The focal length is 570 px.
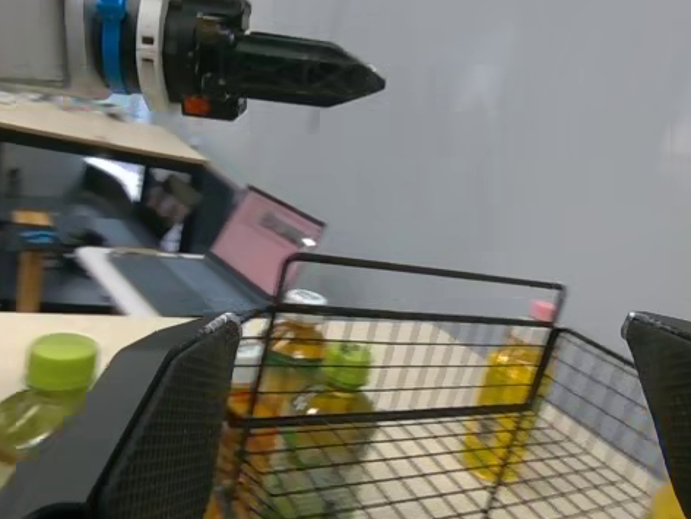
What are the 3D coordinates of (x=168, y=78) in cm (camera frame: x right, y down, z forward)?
(-9.3, -9.5, 31.2)

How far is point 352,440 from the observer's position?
0.354 metres

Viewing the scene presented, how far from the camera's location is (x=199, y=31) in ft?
0.987

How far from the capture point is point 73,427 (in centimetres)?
6.4

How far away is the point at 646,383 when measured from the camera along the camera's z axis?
95 mm

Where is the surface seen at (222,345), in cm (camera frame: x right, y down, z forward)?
(-1.9, 1.4, 9.2)

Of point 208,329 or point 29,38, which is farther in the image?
point 29,38

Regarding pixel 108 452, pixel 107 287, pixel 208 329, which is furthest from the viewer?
pixel 107 287

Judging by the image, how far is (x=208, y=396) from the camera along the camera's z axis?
8.6 cm

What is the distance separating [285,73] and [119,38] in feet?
0.289

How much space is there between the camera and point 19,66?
30.4 centimetres

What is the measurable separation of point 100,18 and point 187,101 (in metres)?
0.058

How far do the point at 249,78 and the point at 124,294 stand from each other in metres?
0.849

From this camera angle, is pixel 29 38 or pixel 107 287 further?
pixel 107 287

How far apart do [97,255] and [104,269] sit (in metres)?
0.077

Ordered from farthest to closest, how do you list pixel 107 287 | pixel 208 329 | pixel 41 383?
pixel 107 287
pixel 41 383
pixel 208 329

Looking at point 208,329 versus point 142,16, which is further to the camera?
point 142,16

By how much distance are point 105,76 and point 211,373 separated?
282 millimetres

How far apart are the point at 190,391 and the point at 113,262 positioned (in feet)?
4.015

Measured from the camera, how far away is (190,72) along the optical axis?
1.013ft

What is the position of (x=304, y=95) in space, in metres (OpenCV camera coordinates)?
(-0.022, -0.088, 0.314)

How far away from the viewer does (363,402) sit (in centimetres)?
37.2

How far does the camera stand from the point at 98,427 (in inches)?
2.50
